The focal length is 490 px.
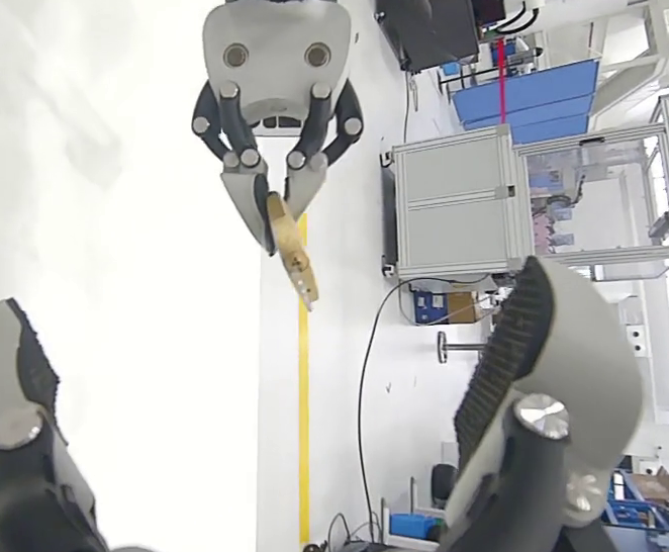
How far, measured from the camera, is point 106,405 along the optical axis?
38.8 centimetres

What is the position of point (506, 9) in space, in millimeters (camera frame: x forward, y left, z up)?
(3896, -1348, 2074)

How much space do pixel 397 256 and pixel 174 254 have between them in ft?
10.344

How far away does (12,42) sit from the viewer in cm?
32.5

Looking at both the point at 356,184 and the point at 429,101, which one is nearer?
the point at 356,184

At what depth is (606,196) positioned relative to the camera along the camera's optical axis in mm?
3177

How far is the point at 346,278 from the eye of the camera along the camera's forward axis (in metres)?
2.746

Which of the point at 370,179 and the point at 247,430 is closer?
the point at 247,430

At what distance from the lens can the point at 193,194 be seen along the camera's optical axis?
1.703 feet

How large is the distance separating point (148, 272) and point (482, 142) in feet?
10.032

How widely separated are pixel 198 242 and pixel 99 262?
5.58 inches

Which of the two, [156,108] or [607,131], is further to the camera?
[607,131]

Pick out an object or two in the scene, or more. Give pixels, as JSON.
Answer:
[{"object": "lock", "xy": [293, 251]}]

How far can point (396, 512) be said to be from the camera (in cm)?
321.0

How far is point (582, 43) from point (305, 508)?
28.660 feet

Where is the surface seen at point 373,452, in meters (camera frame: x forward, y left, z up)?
(2.913, -0.238, -1.045)

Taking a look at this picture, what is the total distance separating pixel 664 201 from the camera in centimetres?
302.9

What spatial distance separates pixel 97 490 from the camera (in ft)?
1.228
